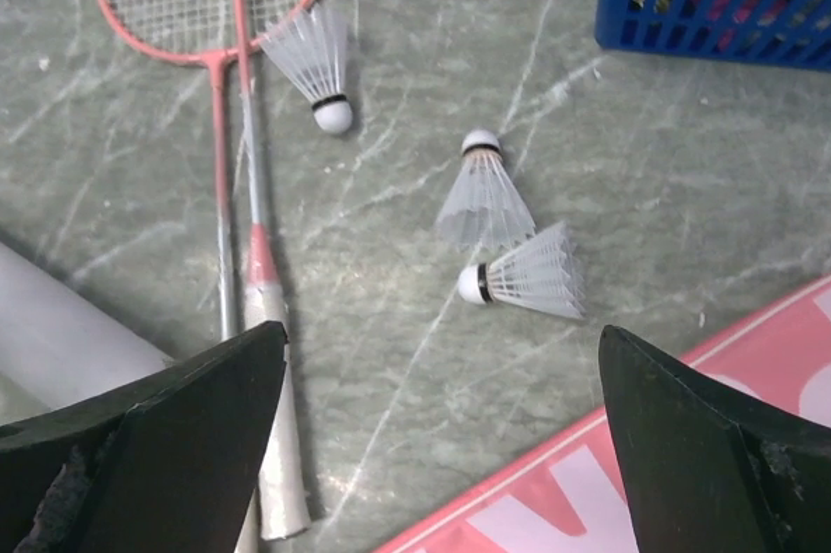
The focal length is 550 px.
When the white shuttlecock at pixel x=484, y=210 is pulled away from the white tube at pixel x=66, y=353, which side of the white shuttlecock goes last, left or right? Left.
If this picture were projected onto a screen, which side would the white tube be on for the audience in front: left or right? Left.
